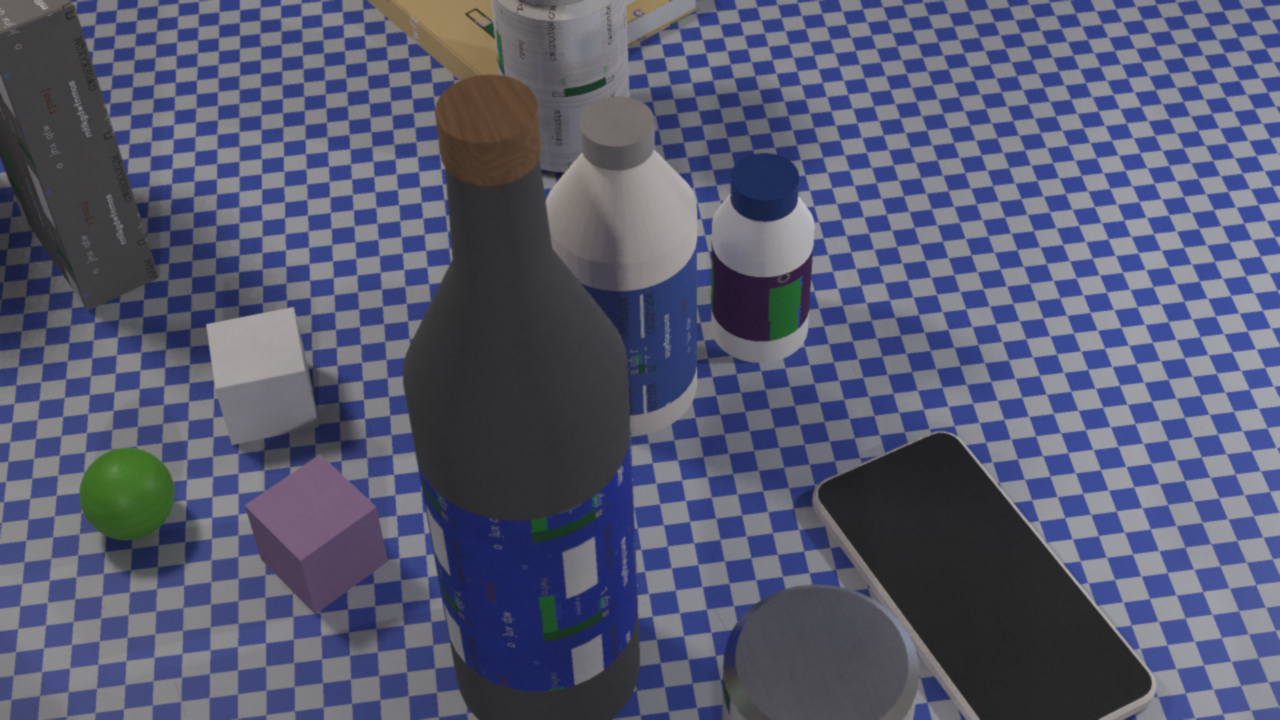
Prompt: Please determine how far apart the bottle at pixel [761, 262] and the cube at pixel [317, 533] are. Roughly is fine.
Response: My estimate is 9 inches.

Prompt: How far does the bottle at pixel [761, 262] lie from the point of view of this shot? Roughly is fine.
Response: About 33 inches.

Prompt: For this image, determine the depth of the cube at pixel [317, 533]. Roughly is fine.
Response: About 31 inches from the camera.

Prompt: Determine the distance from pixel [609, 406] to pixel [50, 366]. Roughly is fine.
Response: It comes to 15 inches.

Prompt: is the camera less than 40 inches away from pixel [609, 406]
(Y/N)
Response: Y

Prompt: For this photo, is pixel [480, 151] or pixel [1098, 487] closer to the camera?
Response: Closer: pixel [480, 151]

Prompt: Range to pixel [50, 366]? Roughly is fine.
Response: Pixel [50, 366] sits about 35 inches away.

